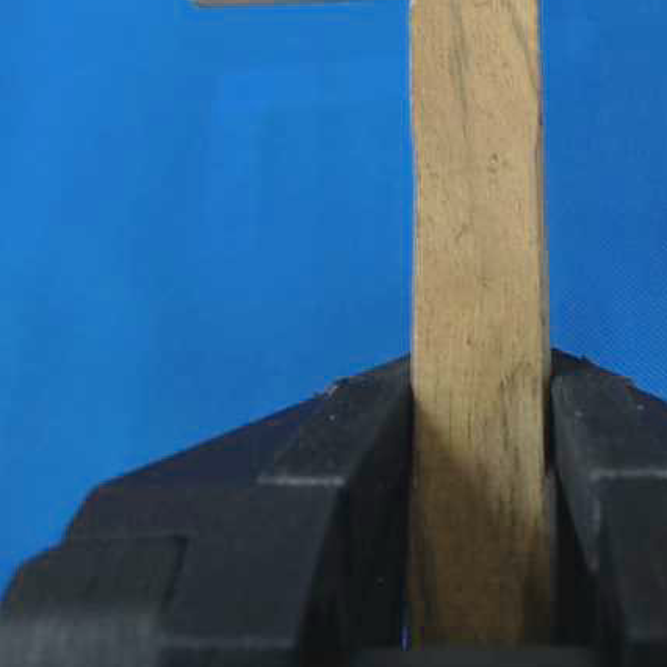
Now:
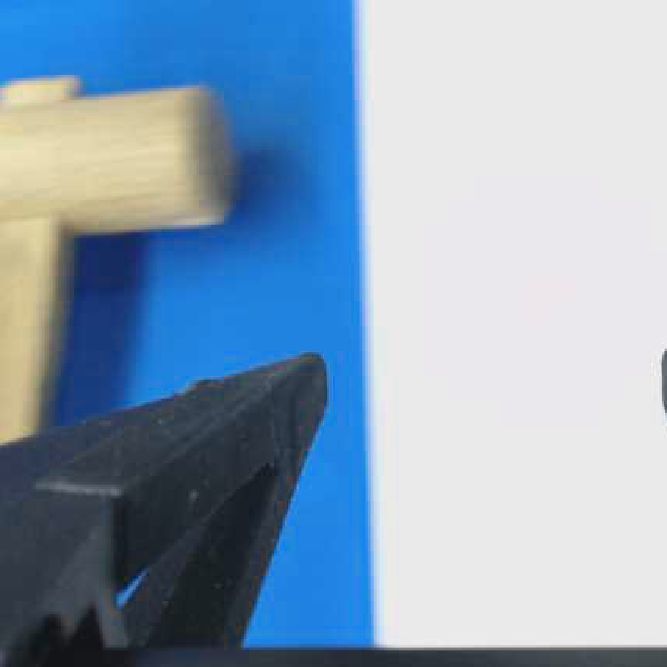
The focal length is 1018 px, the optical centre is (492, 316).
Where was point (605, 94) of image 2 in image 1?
out of view
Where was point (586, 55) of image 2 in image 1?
out of view
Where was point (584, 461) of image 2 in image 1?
out of view
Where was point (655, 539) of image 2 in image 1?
out of view
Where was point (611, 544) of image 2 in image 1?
out of view
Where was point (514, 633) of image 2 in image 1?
out of view
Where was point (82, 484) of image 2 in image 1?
on the gripper
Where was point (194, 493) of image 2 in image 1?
on the gripper
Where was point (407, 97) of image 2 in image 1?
out of view
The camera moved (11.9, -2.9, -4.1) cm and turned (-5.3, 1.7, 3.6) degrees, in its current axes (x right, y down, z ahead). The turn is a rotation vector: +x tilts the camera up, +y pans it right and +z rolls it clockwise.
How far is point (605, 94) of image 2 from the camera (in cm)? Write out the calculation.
Match in image 1: out of view, so can't triangulate
Depth by eye ≈ 34.1 cm
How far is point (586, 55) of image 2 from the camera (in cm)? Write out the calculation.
Match in image 1: out of view, so can't triangulate
Depth by eye ≈ 34.7 cm
